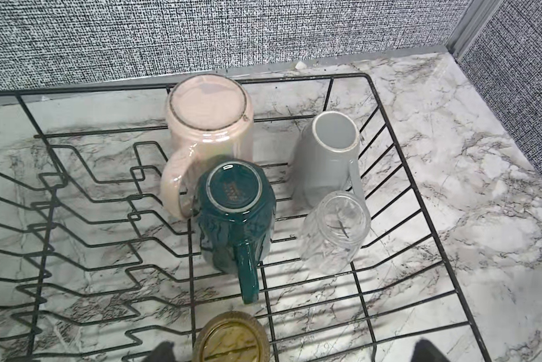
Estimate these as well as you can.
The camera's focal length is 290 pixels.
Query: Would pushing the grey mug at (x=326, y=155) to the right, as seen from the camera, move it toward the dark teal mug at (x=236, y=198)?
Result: no
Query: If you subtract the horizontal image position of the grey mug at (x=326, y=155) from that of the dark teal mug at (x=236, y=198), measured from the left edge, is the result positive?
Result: no
